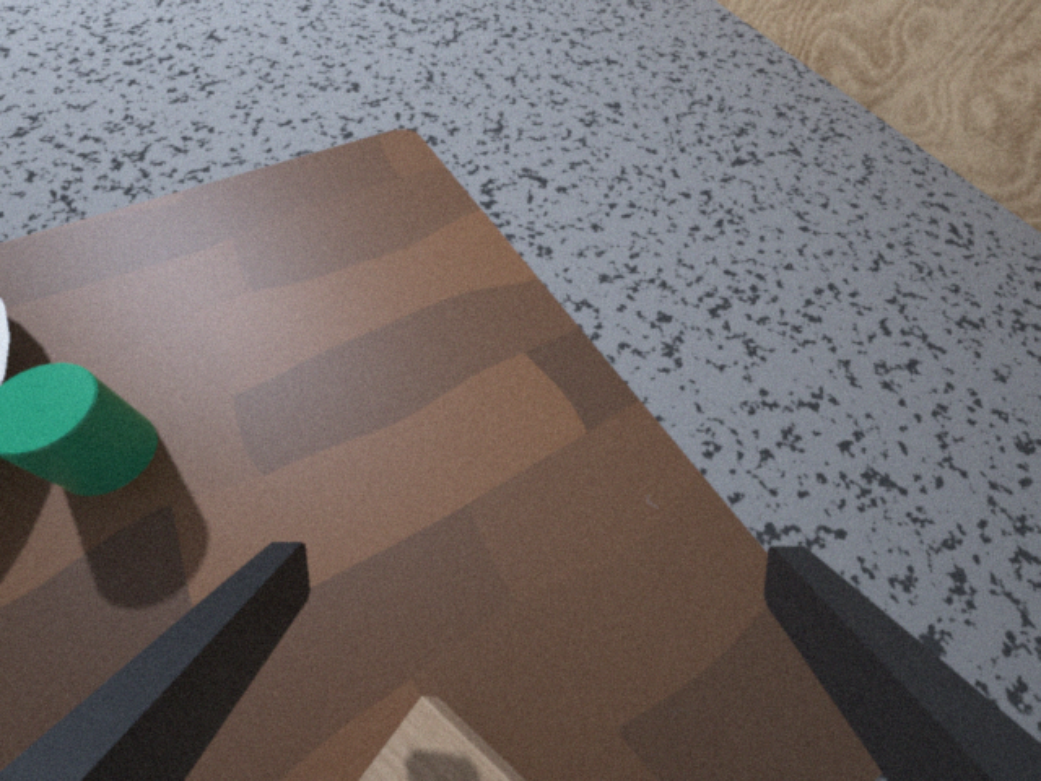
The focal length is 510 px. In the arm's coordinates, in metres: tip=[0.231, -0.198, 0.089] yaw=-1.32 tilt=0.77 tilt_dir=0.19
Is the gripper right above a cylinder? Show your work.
Cylinder: at (74, 430)
Going straight down, the gripper lands at: (520, 618)
Error right in the image ≈ -0.151 m
Error up in the image ≈ 0.050 m
Image right, in the arm's axes = (cos(yaw), sin(yaw)) = (cos(-1.32), sin(-1.32)) = (0.248, -0.969)
Image up, in the arm's axes = (-sin(yaw), cos(yaw)) = (0.969, 0.248)
Move = error right * image right + error up * image up = -0.151 * (0.248, -0.969) + 0.050 * (0.969, 0.248) = (0.011, 0.159) m
New position = tip + move = (0.231, -0.198) + (0.011, 0.159) = (0.242, -0.039) m
Length of the move = sqrt(0.011^2 + 0.159^2) = 0.159 m
Lined up (within 0.02 m)? 0.159 >= 0.02, so no
